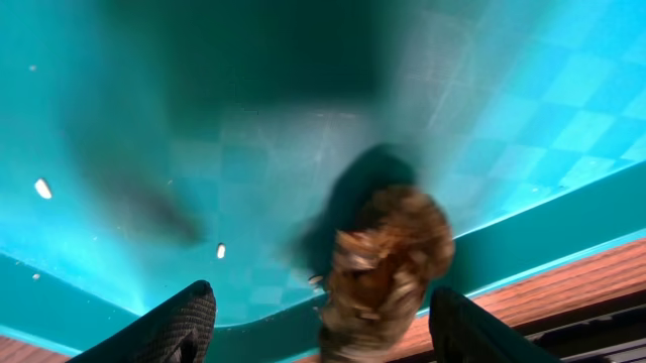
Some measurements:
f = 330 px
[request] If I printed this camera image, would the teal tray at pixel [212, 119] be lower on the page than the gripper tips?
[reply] no
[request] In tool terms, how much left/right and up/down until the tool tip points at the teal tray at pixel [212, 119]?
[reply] left 3 cm, then up 5 cm
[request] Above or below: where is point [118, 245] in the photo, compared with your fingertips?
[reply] above
